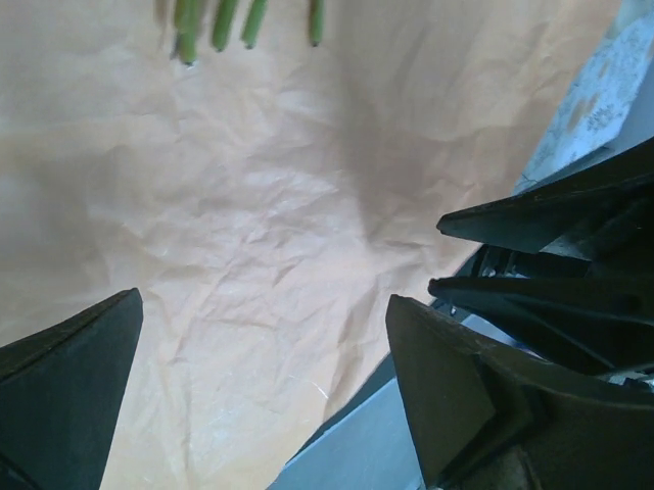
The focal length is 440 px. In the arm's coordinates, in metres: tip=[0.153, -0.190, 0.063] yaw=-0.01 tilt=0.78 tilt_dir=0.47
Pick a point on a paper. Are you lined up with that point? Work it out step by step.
Paper: pixel (68, 170)
Where the gripper would land, going straight down: (182, 245)
Gap right in the picture ~ -0.037 m
Gap up in the picture ~ 0.043 m
Picture right, in the arm's axes = (cos(yaw), sin(yaw)) = (cos(-0.01), sin(-0.01)) = (1.000, -0.010)
Picture up, in the arm's axes = (-sin(yaw), cos(yaw)) = (0.010, 1.000)
Move = gap right * picture right + gap up * picture up = -0.037 * (1.000, -0.010) + 0.043 * (0.010, 1.000) = (-0.037, 0.043) m
Goal = tip + move = (0.153, -0.190) + (-0.037, 0.043) = (0.116, -0.147) m
Length of the move = sqrt((-0.037)**2 + 0.043**2) = 0.057 m
Lined up (within 0.02 m)? 0.057 >= 0.02, so no
